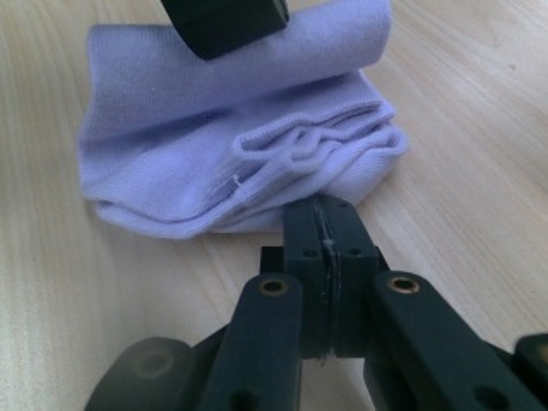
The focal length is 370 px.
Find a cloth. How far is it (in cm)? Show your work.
Location: (225, 136)
Opposite edges: (79, 138), (389, 105)
Span in the image = √((389 - 79)² + (138 - 105)²) = 312 px
Actual span ≈ 9.0 cm
Depth = focal length · actual span / span in the image = 370 · 9.0 / 312 = 10.7 cm
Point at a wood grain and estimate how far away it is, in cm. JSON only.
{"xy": [502, 213], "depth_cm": 12.0}
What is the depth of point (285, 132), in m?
0.104
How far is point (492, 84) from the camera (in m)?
0.153
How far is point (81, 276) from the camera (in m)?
0.111
